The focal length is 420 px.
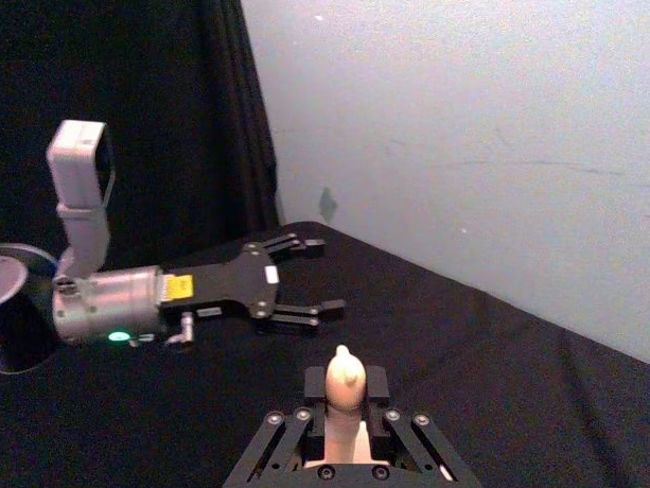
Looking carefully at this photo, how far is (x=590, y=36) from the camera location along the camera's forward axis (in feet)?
1.17

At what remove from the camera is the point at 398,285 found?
582mm

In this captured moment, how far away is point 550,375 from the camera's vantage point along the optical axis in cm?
38.7

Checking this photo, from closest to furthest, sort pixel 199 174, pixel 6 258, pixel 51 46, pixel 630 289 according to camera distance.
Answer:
1. pixel 6 258
2. pixel 630 289
3. pixel 51 46
4. pixel 199 174

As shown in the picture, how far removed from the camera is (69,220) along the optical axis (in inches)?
10.25

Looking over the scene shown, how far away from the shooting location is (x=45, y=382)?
45.6cm

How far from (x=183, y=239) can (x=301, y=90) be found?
0.43 meters

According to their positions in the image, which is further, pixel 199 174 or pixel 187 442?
pixel 199 174

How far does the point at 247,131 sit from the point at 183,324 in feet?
2.21

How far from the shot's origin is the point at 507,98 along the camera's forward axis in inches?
17.21

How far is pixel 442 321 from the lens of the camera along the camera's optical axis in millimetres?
489

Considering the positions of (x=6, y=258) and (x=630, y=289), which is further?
(x=630, y=289)

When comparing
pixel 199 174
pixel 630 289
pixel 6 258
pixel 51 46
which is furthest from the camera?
pixel 199 174

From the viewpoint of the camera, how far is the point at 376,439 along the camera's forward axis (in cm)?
13.0

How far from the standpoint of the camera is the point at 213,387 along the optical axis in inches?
16.85

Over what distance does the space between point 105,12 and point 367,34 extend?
52.0 centimetres

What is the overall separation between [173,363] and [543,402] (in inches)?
15.00

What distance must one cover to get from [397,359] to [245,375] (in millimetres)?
162

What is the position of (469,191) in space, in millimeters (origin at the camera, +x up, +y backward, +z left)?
(65, -518, -179)

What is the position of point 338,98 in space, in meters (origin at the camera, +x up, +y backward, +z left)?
(0.239, -0.685, -0.023)

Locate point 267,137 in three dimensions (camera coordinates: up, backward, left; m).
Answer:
(0.239, -0.937, 0.128)

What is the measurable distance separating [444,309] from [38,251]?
426 mm

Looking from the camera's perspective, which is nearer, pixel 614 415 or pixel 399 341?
pixel 614 415
